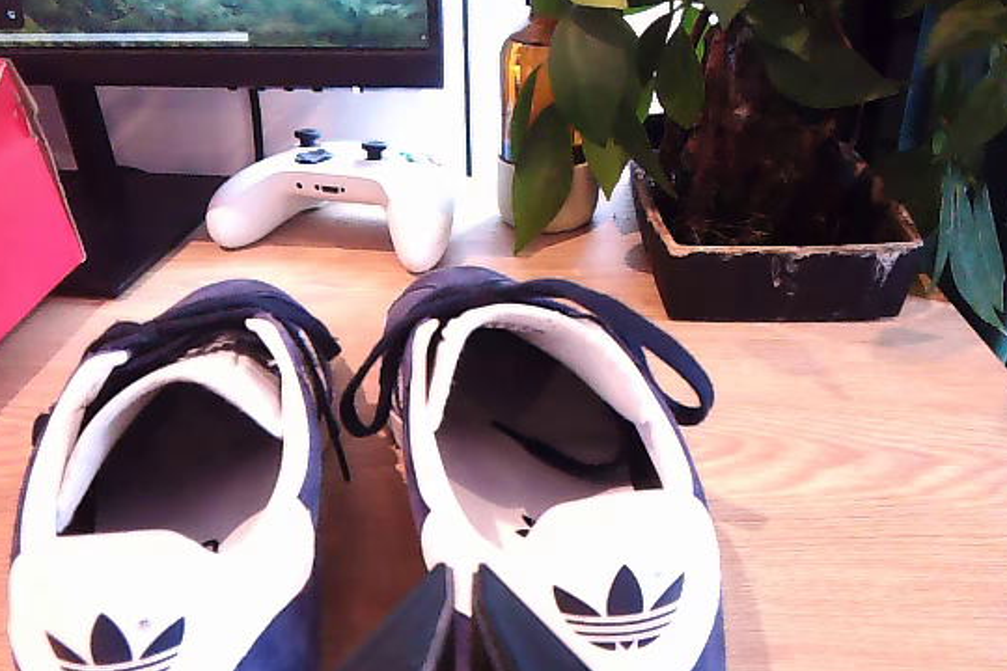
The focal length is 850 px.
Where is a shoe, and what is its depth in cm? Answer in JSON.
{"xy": [165, 593], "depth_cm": 19.7}
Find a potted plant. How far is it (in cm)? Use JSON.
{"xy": [769, 224], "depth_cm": 48.4}
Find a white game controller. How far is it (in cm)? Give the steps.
Location: (314, 174)
Endpoints: (225, 182), (453, 212)
Span in the image = √((453 − 225)² + (212 − 182)²) = 230 px
Actual span ≈ 14.7 cm
Distance from the camera = focal length × actual span / span in the image = 850 × 14.7 / 230 = 54.3 cm
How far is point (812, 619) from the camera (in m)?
0.28
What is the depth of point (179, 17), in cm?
42.5
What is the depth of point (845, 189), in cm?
48.6
